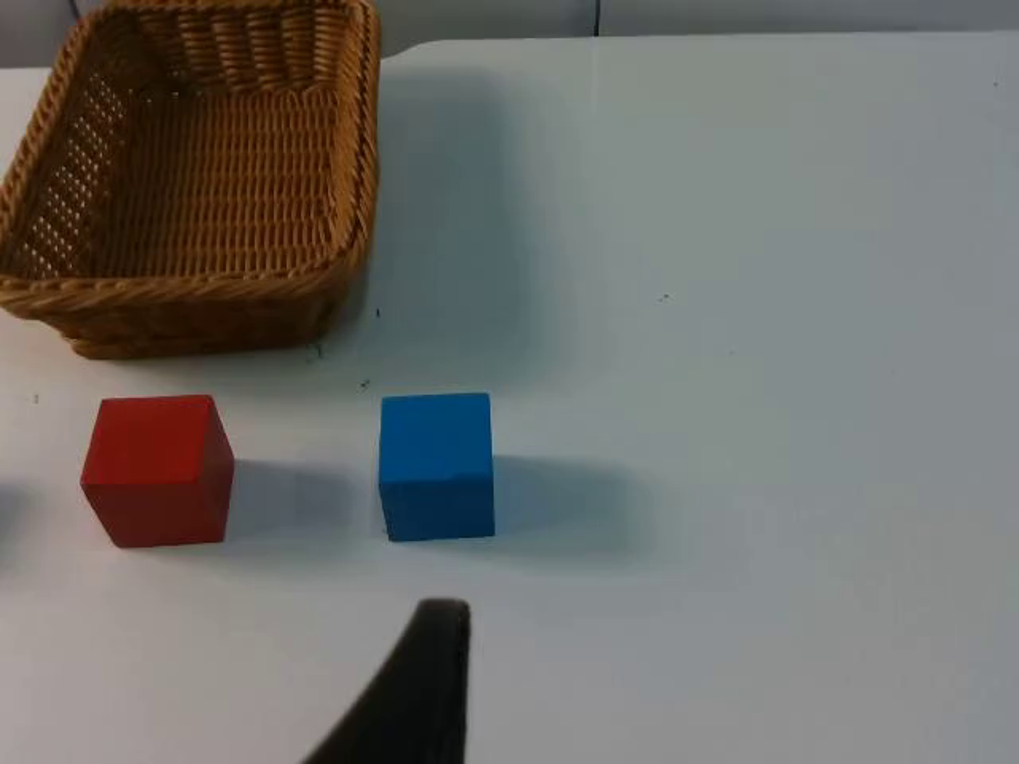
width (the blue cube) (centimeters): 5.0
